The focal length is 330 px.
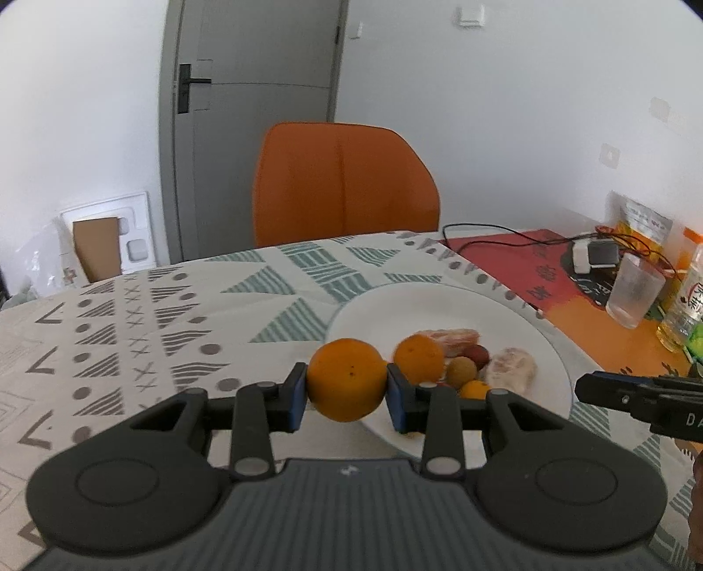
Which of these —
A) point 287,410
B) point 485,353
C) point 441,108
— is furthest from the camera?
point 441,108

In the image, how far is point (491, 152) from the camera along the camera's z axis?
86.6 centimetres

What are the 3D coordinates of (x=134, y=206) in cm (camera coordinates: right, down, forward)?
(-99.3, -40.5, 123.4)

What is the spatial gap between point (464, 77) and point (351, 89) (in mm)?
697

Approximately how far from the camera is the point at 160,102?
1070 mm

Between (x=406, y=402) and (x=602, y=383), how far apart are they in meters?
0.13

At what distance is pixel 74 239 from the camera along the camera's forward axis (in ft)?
3.59

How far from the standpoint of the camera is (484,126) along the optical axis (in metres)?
0.86

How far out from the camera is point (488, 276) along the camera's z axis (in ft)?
1.33

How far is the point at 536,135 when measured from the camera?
28.46 inches

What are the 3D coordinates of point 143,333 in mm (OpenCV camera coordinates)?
(-195, 37, 265)

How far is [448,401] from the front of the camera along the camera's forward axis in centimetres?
9.1

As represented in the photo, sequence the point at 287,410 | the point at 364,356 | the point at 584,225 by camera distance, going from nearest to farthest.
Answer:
the point at 287,410 → the point at 364,356 → the point at 584,225

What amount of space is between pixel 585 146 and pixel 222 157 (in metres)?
1.45

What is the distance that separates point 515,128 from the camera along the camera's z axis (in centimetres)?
77.1

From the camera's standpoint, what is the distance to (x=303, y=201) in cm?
65.1

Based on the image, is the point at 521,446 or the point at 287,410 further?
the point at 287,410

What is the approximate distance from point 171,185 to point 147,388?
1.41 metres

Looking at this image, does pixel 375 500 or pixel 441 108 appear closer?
pixel 375 500

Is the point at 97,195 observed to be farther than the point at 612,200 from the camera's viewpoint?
Yes

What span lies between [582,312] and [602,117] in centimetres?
55.7

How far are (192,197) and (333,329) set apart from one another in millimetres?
1439

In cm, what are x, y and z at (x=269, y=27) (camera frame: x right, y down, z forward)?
(-37.6, -125.0, 111.5)
